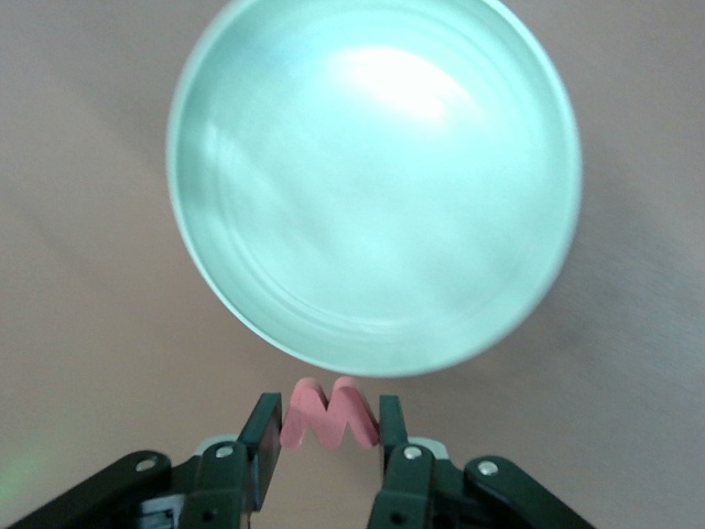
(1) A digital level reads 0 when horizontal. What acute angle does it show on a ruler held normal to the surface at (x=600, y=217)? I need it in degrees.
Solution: 90
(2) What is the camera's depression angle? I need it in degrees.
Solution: 66
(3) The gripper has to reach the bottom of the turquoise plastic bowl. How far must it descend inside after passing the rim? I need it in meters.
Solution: 0.024
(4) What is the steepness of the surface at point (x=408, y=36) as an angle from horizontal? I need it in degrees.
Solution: 19
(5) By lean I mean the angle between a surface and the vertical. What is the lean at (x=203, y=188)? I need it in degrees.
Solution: 44
